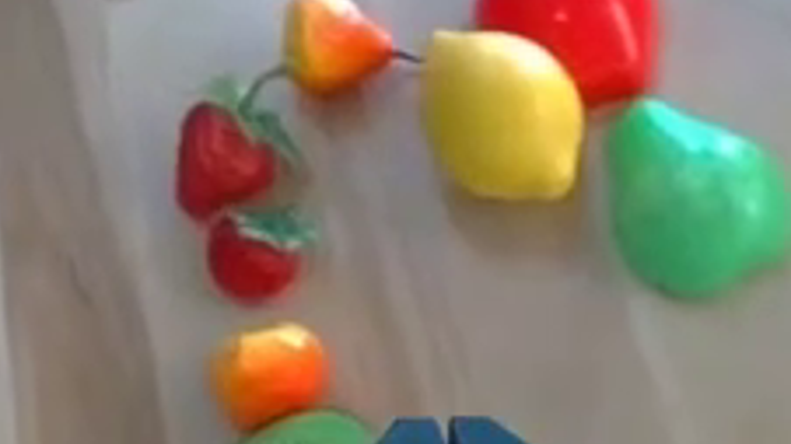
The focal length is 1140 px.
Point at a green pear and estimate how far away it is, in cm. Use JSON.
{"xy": [698, 180], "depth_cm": 30.6}
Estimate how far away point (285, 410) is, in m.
0.301
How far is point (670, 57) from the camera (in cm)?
34.3
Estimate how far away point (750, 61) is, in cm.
33.8
